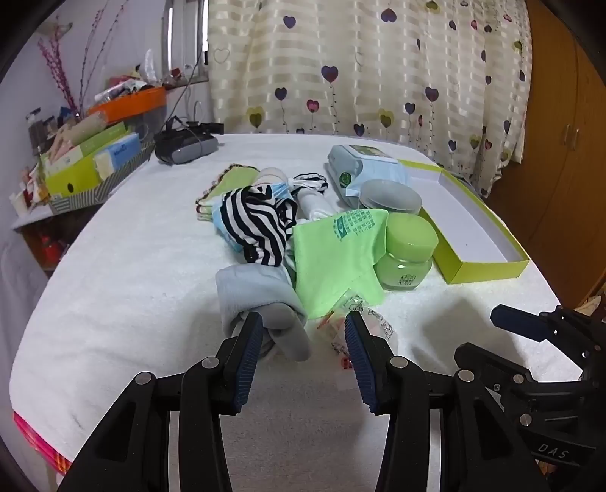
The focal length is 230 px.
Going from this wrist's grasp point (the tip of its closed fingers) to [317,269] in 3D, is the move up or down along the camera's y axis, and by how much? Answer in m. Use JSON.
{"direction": "up", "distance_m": 0.025}

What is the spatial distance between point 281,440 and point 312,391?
4.1cm

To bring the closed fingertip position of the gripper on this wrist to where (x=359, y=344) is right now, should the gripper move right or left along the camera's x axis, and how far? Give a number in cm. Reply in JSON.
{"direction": "right", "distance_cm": 2.5}

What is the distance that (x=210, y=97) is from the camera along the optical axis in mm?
539

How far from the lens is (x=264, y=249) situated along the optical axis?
17.0 cm

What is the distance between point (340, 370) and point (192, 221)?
0.247 meters

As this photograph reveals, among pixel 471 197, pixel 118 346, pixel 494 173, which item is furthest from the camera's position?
pixel 494 173

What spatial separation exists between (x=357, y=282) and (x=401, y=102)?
2.627 ft

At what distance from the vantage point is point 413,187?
1.250 ft

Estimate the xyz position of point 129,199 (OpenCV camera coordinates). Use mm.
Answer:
(-310, -103, 325)

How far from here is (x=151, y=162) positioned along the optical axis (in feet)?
1.495

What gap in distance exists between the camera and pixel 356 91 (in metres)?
0.616

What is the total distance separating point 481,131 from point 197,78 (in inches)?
47.42

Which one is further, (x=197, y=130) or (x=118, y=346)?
(x=197, y=130)

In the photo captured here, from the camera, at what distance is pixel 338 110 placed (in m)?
0.706

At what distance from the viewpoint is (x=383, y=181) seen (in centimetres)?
24.8

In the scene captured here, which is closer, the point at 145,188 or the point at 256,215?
the point at 256,215

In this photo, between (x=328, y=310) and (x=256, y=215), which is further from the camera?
(x=328, y=310)

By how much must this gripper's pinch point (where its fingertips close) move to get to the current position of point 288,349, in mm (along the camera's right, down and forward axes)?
(-9, 22, 6)

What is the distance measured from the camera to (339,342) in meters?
0.142

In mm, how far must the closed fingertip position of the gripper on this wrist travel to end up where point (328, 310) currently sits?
59

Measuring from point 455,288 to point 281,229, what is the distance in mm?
192

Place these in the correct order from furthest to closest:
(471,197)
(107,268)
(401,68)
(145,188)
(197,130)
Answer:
(401,68)
(197,130)
(145,188)
(471,197)
(107,268)

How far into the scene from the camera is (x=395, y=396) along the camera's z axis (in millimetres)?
65

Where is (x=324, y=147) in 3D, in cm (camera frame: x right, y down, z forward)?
(5.2, -26.0, 50.9)

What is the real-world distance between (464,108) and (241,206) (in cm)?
105.4

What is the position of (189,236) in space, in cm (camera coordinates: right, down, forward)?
(-13.5, -2.5, 25.5)
